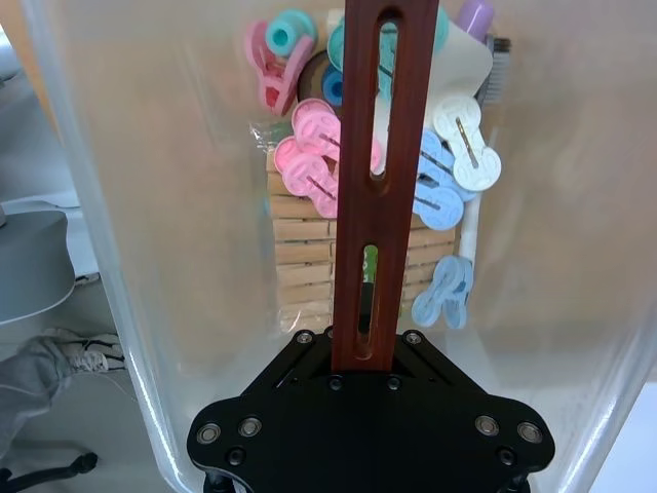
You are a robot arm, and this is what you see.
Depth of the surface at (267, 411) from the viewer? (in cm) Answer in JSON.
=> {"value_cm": 11.5}
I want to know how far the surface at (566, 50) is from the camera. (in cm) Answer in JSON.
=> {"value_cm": 25.8}
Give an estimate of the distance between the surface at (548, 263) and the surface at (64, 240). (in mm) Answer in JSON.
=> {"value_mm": 468}
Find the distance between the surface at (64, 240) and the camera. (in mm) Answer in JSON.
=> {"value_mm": 422}
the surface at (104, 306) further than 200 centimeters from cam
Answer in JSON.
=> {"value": false}
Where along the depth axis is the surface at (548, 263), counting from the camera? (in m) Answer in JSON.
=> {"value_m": 0.323}
